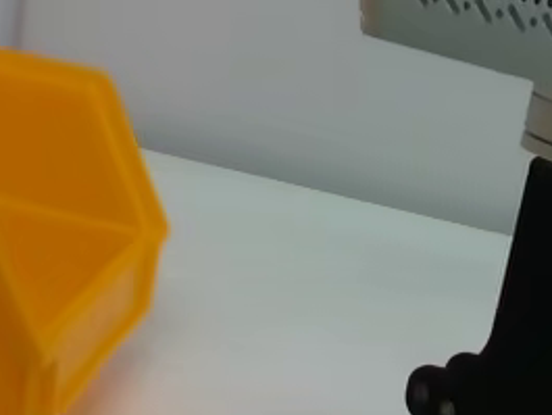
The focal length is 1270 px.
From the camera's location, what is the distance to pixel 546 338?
0.31 meters

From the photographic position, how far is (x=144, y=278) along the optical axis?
20.19 inches

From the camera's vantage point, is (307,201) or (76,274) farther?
(307,201)

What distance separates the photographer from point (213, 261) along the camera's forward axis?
66.6 centimetres

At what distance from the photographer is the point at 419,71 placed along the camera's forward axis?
79.7cm

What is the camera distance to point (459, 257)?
73.1 centimetres

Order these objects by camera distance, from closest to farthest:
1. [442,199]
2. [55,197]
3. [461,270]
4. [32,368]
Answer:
[32,368], [55,197], [461,270], [442,199]

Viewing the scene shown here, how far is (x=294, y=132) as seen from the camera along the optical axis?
2.719ft

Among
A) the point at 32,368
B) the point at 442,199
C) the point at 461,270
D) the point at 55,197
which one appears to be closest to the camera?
the point at 32,368

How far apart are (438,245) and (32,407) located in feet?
1.24

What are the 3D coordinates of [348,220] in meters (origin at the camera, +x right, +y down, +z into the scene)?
(0.044, 0.008, 0.764)

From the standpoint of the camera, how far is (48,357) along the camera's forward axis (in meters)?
0.41

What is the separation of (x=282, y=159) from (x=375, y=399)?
31.8 centimetres

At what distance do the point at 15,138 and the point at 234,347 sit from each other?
13.6cm

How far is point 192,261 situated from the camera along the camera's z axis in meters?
0.66

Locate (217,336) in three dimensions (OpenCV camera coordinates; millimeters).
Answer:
(-26, 59, 577)

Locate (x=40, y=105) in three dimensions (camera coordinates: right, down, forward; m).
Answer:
(-0.093, -0.040, 0.508)

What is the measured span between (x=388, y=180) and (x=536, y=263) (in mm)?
518

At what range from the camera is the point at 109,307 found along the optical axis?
0.47 meters

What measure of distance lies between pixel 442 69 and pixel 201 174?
0.17 m

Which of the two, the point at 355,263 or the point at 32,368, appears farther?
the point at 355,263

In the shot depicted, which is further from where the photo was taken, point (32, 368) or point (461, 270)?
point (461, 270)

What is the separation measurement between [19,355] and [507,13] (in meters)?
0.20
